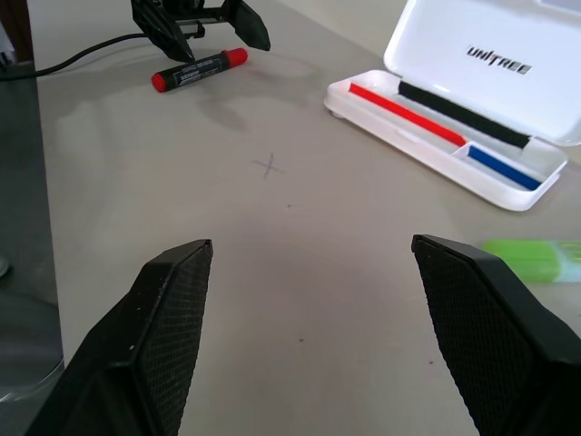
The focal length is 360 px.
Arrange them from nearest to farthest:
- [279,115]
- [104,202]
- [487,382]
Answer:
[487,382] → [104,202] → [279,115]

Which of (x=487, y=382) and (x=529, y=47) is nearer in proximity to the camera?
(x=487, y=382)

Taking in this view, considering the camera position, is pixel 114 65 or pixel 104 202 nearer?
pixel 104 202

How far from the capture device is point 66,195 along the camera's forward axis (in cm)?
23.8

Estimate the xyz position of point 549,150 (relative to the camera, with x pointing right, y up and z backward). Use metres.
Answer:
(0.232, 0.060, -0.312)

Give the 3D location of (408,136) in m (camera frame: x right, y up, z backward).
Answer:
(0.103, 0.068, -0.300)

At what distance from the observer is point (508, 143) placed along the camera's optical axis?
13.01 inches

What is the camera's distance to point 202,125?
12.18 inches

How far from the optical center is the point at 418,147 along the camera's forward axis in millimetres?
294

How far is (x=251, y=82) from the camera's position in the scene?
1.235 feet

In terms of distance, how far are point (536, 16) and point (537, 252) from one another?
0.210 metres

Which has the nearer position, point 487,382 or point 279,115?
point 487,382

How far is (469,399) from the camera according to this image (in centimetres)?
7.1

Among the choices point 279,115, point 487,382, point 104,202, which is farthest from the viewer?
point 279,115

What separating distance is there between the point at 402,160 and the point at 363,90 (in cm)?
10.2

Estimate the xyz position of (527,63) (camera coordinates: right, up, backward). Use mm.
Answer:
(207, 133, -304)

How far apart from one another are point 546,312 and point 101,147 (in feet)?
0.975

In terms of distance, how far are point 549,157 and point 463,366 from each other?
1.044ft

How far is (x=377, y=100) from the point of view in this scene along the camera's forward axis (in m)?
0.355

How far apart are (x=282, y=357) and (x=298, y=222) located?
94 millimetres

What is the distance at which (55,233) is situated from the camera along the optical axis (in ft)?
0.708

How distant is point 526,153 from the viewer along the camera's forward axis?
0.322 m
